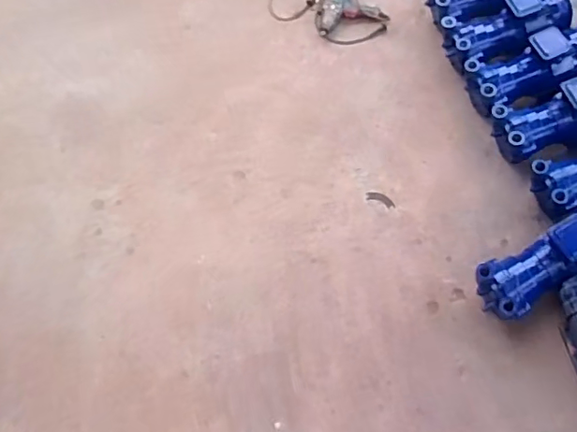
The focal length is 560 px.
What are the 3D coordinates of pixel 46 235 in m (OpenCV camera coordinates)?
(-0.760, 0.058, 1.968)

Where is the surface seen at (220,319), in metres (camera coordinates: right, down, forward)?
(-0.192, 0.312, 1.764)

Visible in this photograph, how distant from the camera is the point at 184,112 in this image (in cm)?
210.4

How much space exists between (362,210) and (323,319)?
371 mm

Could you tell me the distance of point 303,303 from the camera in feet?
5.76

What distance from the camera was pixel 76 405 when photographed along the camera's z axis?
1.74 m

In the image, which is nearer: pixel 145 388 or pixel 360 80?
pixel 145 388

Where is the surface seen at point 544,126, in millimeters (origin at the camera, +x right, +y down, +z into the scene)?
(868, -304, 1754)

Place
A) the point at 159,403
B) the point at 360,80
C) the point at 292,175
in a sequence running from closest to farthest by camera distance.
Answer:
1. the point at 159,403
2. the point at 292,175
3. the point at 360,80

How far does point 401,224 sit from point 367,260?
0.17 metres

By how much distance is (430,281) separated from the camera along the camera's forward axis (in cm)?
172.1

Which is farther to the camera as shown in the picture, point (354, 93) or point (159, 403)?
point (354, 93)

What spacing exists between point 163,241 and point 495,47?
1330 mm

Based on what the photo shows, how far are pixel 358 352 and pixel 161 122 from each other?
109.5 centimetres

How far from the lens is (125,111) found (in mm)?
2158

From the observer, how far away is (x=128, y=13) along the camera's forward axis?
237.1 centimetres

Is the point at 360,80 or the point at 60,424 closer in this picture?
the point at 60,424

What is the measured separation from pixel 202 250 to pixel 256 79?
0.70 m

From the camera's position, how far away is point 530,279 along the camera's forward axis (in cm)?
150.3

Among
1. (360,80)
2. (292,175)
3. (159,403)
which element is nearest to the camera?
(159,403)

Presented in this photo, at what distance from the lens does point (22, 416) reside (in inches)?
68.89

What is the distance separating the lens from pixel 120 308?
183.5 centimetres

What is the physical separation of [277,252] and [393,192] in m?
0.43
